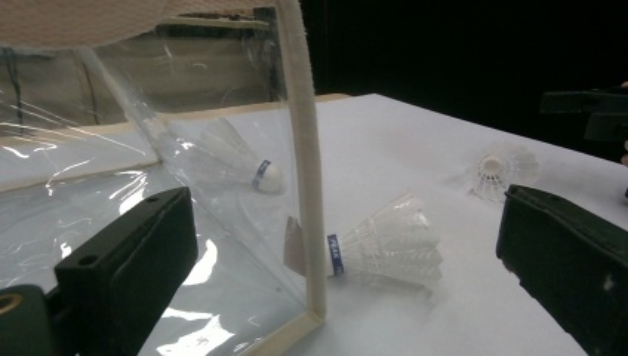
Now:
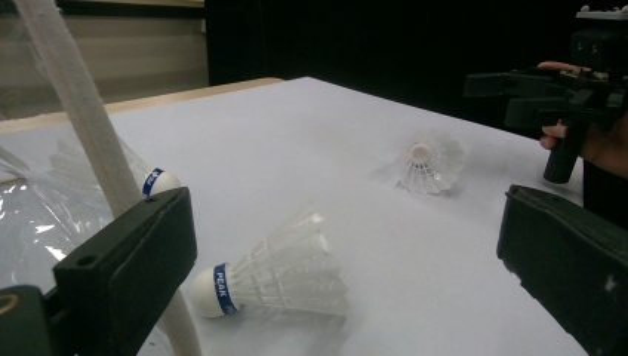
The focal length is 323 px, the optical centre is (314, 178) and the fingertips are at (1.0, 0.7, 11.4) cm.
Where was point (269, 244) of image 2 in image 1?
[374, 220]
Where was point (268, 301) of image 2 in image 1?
[371, 267]
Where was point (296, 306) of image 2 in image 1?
[394, 273]
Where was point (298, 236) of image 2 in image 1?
[401, 214]
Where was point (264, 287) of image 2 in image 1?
[369, 253]
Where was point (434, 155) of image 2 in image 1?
[506, 167]
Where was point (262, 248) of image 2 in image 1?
[368, 223]
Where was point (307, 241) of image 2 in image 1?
[409, 217]
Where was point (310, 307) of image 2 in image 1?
[406, 275]
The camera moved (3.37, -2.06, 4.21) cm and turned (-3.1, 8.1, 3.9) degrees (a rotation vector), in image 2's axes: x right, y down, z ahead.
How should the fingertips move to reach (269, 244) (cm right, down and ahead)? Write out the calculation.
In image 1: (374, 220)
Lens distortion: small
Without the rotation = (374, 220) rotated by (3.1, -8.1, -3.9) degrees = (330, 199)
Disparity in x = 330 − 269 = 61 px
Pixels from centre = 330 − 314 = 16 px
Depth = (focal length × move right − pixels from centre × move ahead) / disparity = (323 × 3.37 − 16 × 4.21) / 61 = (1088.51 − 67.36) / 61 = 1021.15 / 61 = 16.7 cm
Right of the camera = (x − centre x) × depth / focal length = (269 − 314) × 16.7 / 323 = -2.3 cm
Down from the camera = (y − centre y) × depth / focal length = (244 − 178) × 16.7 / 323 = 3.4 cm
Offset = (right, down, depth) − fingertips = (-2.3, 3.4, 16.7) − (1.0, 0.7, 11.4) = (-3.3, 2.7, 5.3) cm
Would closing now pinch that exact spot? no
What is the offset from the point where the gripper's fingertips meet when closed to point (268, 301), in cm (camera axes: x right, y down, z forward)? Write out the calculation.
In image 1: (371, 267)
Lens distortion: small
Without the rotation = (371, 267) rotated by (3.1, -8.1, -3.9) degrees = (329, 245)
Disparity in x = 329 − 268 = 61 px
Pixels from centre = 329 − 314 = 15 px
Depth = (focal length × move right − pixels from centre × move ahead) / disparity = (323 × 3.37 − 15 × 4.21) / 61 = (1088.51 − 63.15) / 61 = 1025.36 / 61 = 16.8 cm
Right of the camera = (x − centre x) × depth / focal length = (268 − 314) × 16.8 / 323 = -2.4 cm
Down from the camera = (y − centre y) × depth / focal length = (301 − 178) × 16.8 / 323 = 6.4 cm
Offset = (right, down, depth) − fingertips = (-2.4, 6.4, 16.8) − (1.0, 0.7, 11.4) = (-3.4, 5.7, 5.4) cm
Would closing now pinch that exact spot? no
